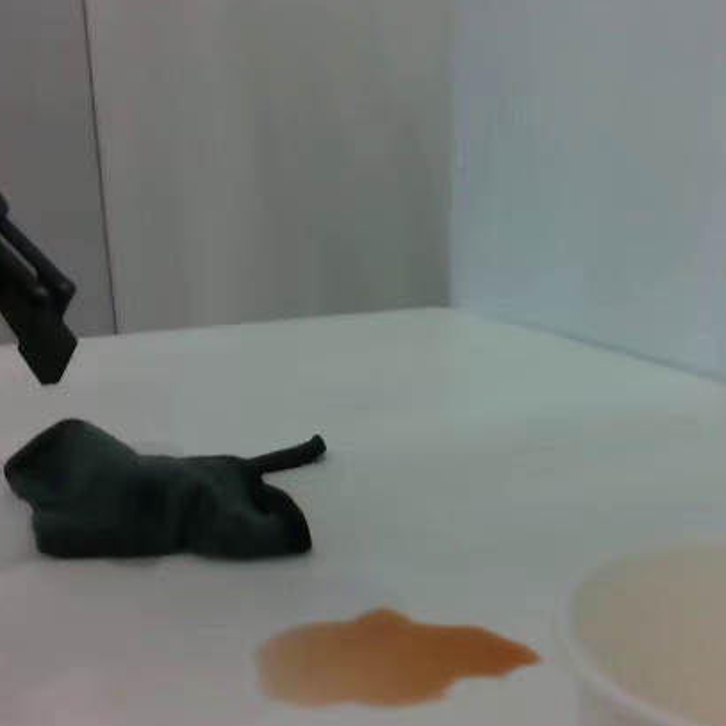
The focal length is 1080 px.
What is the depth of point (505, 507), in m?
0.455
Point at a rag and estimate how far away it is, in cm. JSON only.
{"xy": [150, 500], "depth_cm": 39.0}
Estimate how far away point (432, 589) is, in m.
0.376
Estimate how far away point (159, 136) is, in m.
1.559
